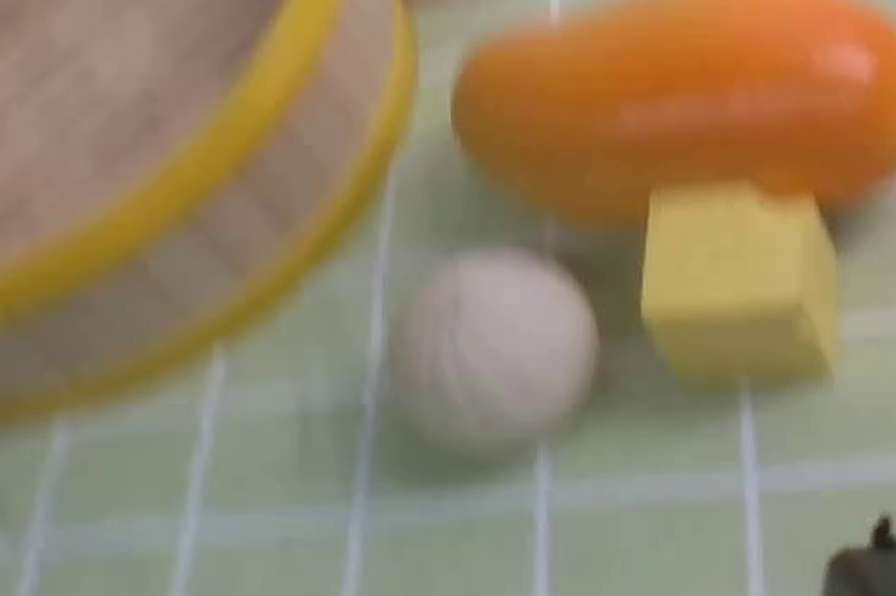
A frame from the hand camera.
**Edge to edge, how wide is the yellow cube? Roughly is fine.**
5 centimeters.

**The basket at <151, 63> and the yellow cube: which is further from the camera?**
The basket.

